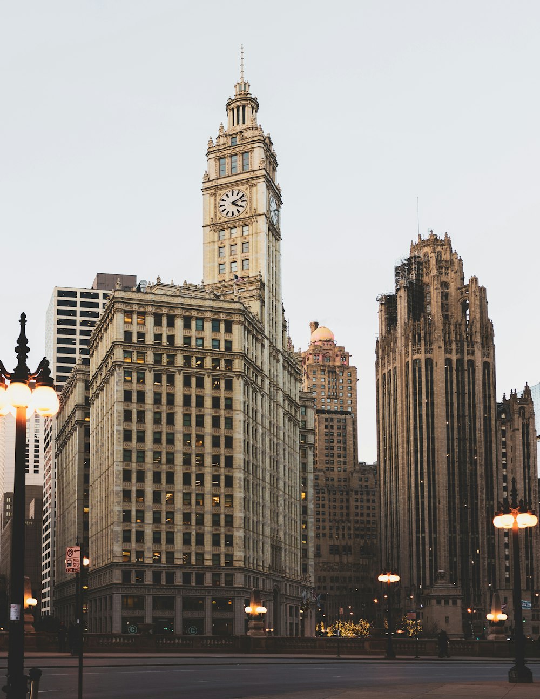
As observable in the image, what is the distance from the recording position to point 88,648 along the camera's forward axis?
68875mm

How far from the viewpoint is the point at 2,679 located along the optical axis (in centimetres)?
3825

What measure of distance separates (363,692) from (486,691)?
412 centimetres

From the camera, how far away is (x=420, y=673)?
148 ft

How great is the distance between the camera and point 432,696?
1165 inches

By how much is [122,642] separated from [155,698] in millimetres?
45248

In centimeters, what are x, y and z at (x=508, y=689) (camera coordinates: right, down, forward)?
(788, 1119, 3331)

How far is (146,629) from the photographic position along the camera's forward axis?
74.0m

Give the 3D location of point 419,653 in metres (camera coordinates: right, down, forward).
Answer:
(10.59, 21.46, 71.38)

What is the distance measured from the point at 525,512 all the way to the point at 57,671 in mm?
21551

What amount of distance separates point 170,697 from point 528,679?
14.3m

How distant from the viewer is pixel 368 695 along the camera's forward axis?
29.6 metres

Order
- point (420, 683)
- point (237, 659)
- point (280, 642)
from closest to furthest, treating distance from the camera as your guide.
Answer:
1. point (420, 683)
2. point (237, 659)
3. point (280, 642)

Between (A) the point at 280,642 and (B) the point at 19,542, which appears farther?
(A) the point at 280,642

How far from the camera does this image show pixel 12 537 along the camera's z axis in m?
21.3

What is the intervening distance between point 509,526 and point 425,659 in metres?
23.4

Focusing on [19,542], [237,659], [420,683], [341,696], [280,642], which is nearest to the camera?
[19,542]

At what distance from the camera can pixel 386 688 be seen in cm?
3316

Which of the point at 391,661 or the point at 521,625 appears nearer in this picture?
the point at 521,625

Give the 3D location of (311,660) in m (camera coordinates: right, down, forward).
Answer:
(2.49, 18.47, 60.03)

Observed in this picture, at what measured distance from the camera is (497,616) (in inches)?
2972

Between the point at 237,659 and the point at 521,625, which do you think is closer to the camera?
the point at 521,625

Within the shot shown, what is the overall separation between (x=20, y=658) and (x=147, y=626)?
57560 millimetres
